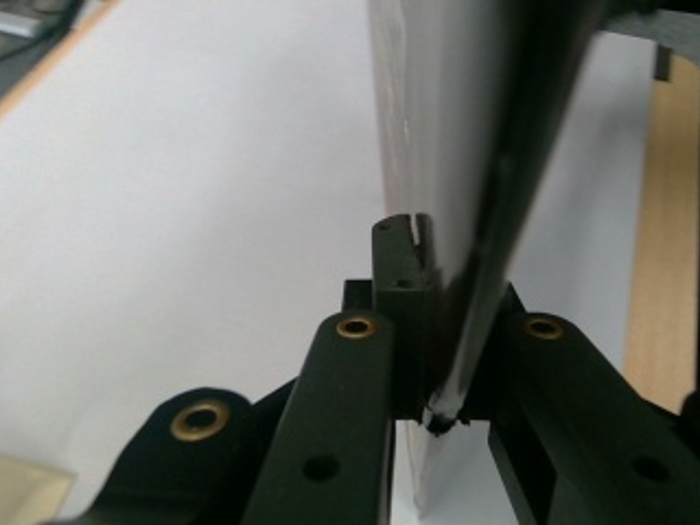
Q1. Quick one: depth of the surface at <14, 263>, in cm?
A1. 34.7

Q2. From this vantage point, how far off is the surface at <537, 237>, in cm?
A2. 31.2

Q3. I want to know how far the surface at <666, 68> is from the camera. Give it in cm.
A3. 37.8

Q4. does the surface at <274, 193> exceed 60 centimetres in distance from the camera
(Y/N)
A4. N

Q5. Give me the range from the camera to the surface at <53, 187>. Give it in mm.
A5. 379

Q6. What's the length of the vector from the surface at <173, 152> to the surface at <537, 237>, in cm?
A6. 28.1

